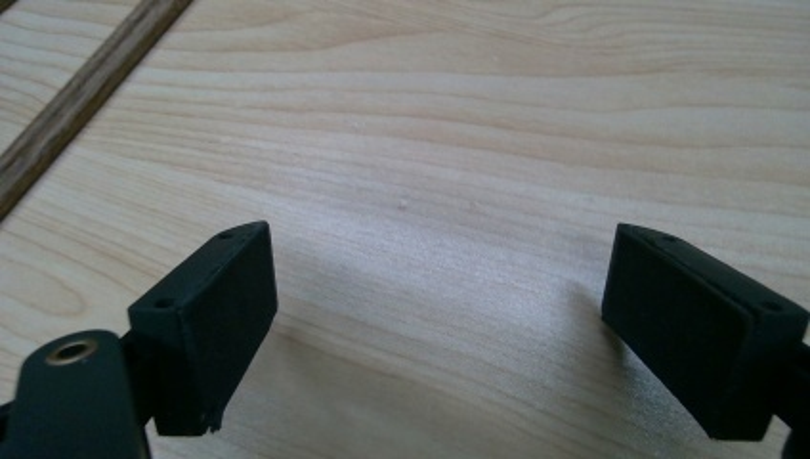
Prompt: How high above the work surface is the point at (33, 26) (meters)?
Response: 0.000

